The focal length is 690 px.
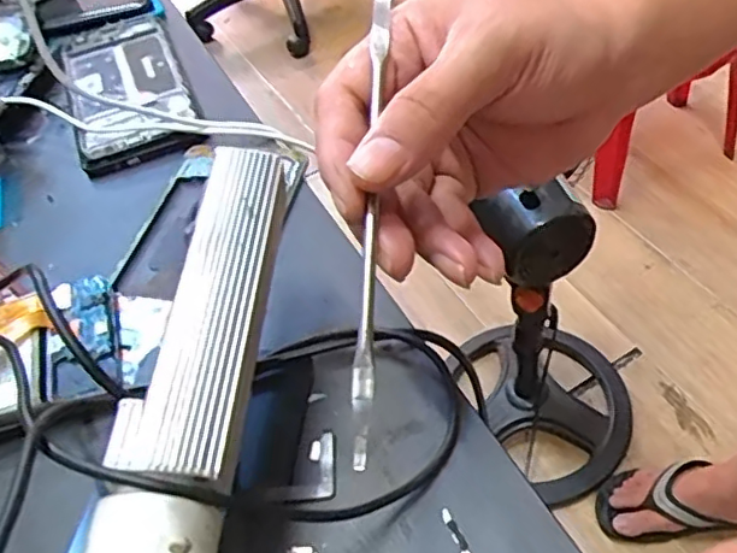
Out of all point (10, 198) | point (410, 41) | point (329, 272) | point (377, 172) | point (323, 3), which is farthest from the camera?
point (323, 3)

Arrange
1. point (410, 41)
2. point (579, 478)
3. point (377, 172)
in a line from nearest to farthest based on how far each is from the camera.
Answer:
point (377, 172) → point (410, 41) → point (579, 478)

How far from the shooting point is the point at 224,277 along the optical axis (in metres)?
0.249

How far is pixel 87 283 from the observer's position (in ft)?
1.090

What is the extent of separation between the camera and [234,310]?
0.243 metres

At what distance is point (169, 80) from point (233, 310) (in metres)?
0.267

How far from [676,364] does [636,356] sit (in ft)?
0.213

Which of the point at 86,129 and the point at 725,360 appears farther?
the point at 725,360

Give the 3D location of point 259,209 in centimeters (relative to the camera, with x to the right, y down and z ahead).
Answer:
(-4.1, -2.6, 26.7)

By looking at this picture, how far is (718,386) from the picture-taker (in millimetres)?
1073

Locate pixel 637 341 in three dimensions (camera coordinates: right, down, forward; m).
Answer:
(0.466, 0.113, 1.161)

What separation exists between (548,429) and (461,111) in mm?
915

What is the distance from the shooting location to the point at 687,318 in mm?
1168

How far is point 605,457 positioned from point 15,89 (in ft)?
2.949

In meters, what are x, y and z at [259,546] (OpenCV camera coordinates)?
(-0.038, 0.095, 0.250)

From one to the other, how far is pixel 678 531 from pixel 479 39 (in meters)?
0.917

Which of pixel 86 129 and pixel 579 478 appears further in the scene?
pixel 579 478

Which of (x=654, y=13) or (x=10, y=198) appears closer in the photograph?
(x=654, y=13)

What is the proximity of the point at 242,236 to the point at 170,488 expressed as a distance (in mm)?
92

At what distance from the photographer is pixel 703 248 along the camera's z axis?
1.240 metres

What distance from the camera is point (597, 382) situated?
110.5 centimetres

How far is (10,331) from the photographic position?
0.320 metres

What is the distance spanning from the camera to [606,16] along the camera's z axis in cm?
25.9
